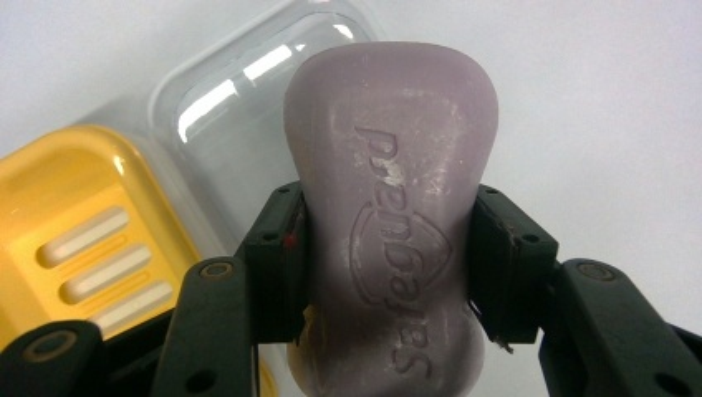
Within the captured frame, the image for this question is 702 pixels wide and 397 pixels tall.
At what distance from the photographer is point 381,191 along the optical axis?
0.079 metres

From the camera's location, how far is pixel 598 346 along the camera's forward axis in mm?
53

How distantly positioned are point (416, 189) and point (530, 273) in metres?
0.029

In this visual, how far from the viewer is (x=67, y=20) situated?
0.482 ft

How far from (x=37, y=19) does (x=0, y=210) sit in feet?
0.261

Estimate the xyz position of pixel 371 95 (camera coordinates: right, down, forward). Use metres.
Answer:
(0.004, -0.023, 0.078)

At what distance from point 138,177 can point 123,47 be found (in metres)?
0.069

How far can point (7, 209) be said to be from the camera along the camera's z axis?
0.443 feet

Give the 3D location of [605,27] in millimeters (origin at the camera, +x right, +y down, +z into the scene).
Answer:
(108, -73, 151)

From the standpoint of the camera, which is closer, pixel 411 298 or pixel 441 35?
pixel 411 298

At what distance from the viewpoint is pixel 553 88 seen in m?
0.153

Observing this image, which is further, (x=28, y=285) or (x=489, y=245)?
(x=28, y=285)

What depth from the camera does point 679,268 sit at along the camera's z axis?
161 millimetres

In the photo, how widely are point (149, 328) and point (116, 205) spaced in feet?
0.320

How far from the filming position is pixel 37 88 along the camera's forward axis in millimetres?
149

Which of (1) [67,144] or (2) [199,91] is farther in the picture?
(2) [199,91]

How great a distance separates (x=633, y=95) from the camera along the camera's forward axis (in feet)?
0.505
